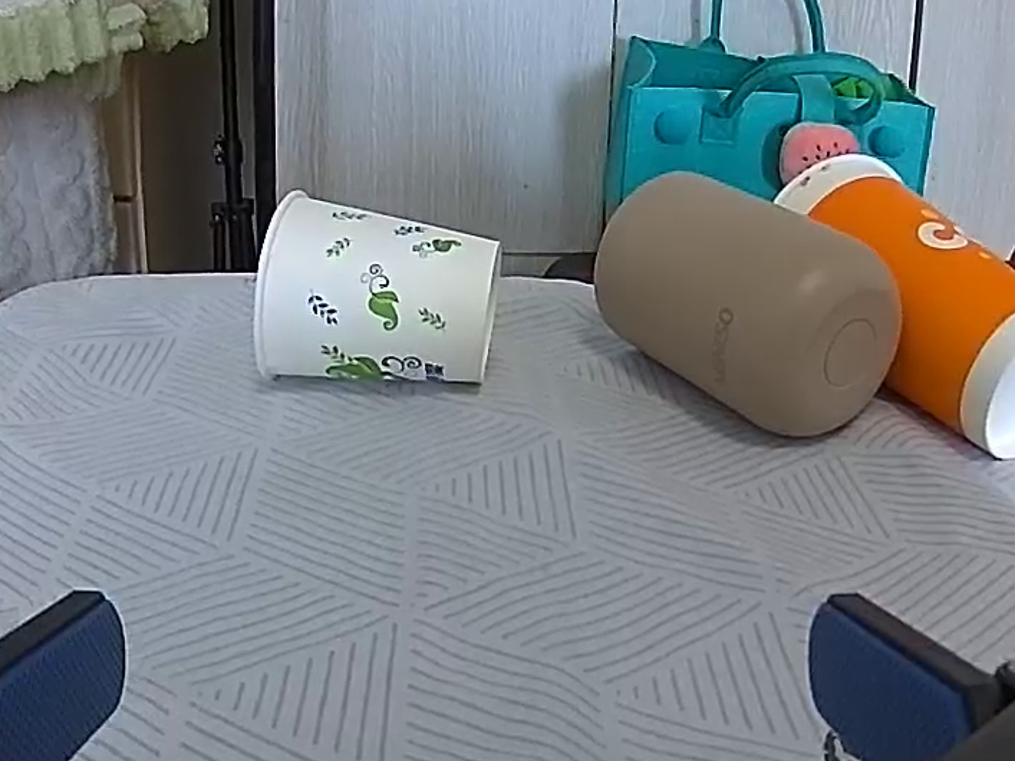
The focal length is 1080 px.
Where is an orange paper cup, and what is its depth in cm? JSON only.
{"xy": [988, 356], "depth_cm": 34.2}
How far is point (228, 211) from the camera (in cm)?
121.3
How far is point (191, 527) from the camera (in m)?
0.304
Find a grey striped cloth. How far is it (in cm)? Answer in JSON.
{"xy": [454, 642], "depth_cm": 26.2}
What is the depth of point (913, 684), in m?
0.109
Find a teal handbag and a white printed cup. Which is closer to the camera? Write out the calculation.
Teal handbag: pixel (709, 111), depth ≈ 87.9 cm
White printed cup: pixel (358, 292), depth ≈ 36.4 cm
Depths: 36.4 < 87.9
Closer to the camera: white printed cup
